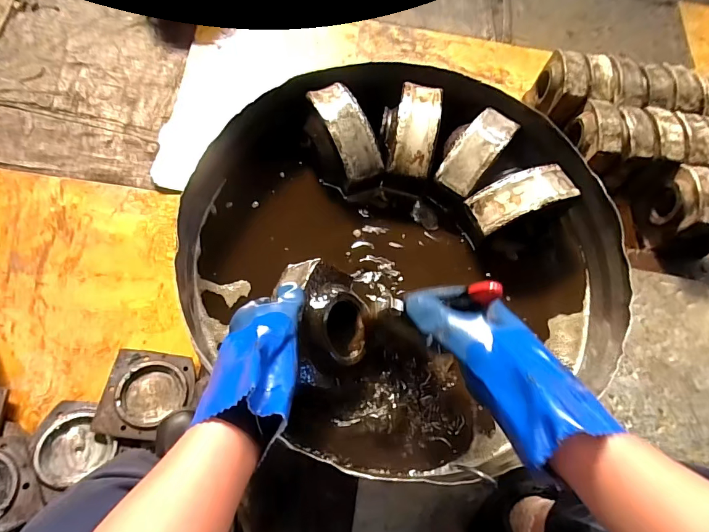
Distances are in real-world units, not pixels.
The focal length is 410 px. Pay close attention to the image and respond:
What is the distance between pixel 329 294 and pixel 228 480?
9.73 inches

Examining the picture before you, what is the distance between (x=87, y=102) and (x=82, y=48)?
197 millimetres

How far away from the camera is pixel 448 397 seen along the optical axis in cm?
53.3

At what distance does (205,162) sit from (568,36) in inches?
54.62

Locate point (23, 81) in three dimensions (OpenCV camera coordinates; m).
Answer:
(-0.902, -0.504, 1.121)

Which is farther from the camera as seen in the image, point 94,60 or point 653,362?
point 94,60

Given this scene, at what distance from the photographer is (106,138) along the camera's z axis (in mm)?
1060

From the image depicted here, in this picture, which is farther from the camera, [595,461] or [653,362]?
[653,362]

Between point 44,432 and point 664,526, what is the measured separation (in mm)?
887

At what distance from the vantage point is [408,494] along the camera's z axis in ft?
2.49

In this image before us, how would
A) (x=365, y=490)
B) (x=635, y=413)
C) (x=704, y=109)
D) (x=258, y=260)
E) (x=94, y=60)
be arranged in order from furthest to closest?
(x=94, y=60) → (x=704, y=109) → (x=635, y=413) → (x=365, y=490) → (x=258, y=260)

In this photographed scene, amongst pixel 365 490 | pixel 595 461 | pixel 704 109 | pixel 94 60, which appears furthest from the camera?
pixel 94 60

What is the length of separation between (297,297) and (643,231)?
38.62 inches

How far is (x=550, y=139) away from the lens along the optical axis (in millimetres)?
623

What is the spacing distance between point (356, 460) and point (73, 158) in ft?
3.33

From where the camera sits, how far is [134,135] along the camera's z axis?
1060 mm

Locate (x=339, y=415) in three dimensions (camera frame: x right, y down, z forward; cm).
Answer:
(-1.9, 18.8, 51.6)

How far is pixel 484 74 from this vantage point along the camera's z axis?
1.24 metres

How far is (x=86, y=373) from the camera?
0.84 metres

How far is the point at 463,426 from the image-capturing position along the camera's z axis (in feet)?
1.72

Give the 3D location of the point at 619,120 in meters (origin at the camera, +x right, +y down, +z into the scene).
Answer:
(0.624, -0.342, 0.965)

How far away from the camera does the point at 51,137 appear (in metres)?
1.05
